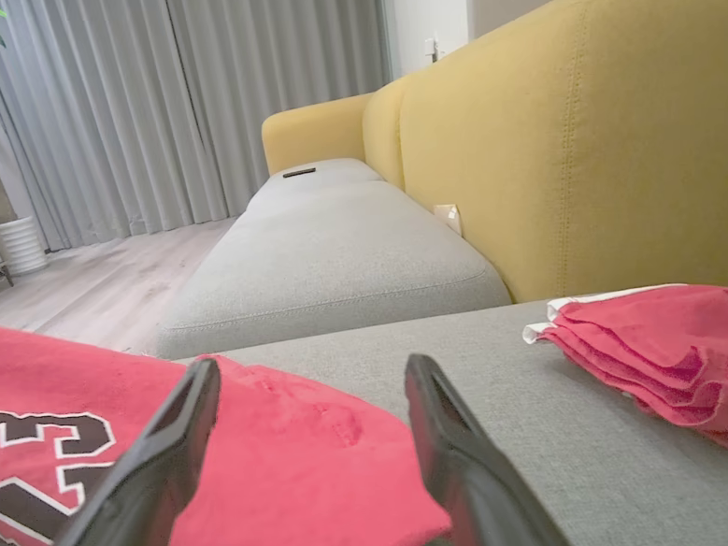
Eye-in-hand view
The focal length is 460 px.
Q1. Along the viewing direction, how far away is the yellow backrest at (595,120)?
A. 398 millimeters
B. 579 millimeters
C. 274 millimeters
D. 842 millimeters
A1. B. 579 millimeters

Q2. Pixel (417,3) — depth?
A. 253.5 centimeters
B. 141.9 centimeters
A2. A. 253.5 centimeters

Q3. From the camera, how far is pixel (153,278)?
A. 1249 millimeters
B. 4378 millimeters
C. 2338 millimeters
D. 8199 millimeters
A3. C. 2338 millimeters

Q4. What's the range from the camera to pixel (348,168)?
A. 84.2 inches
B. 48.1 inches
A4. A. 84.2 inches

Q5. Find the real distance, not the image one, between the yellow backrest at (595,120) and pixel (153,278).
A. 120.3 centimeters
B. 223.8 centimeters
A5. B. 223.8 centimeters

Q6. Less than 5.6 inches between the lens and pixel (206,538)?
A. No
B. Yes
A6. A. No

